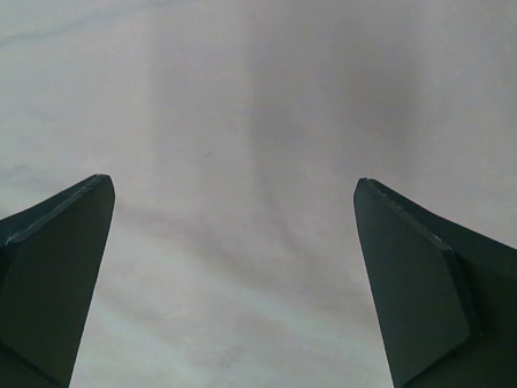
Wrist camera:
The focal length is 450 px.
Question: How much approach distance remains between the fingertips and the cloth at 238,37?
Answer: 126 millimeters.

